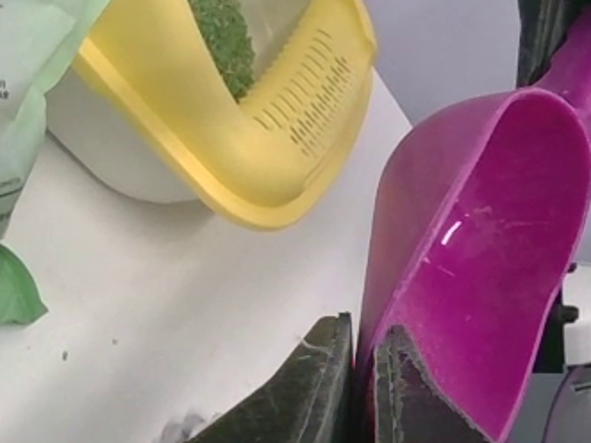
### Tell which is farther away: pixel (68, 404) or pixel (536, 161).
pixel (68, 404)

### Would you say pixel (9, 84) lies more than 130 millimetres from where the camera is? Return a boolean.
True

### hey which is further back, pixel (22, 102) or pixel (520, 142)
pixel (22, 102)

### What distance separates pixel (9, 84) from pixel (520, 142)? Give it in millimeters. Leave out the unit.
201

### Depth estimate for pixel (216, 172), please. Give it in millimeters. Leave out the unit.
421

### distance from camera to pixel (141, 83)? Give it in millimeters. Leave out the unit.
397

